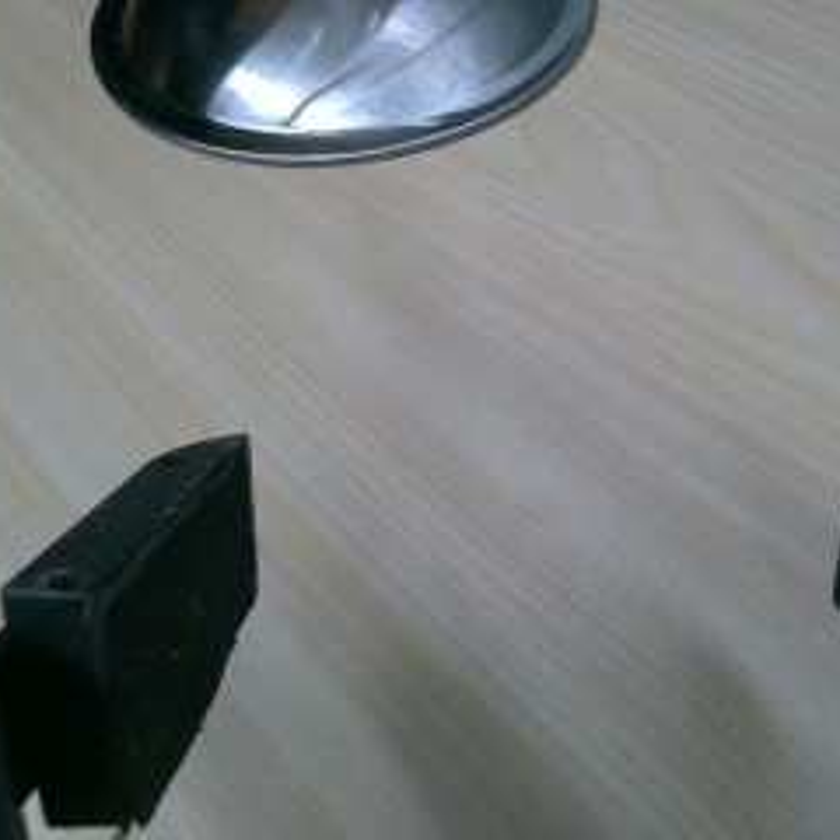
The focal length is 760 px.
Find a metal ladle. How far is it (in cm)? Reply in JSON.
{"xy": [264, 78], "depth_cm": 20.2}
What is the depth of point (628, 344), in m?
0.158
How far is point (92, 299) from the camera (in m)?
0.169
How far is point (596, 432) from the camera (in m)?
0.147
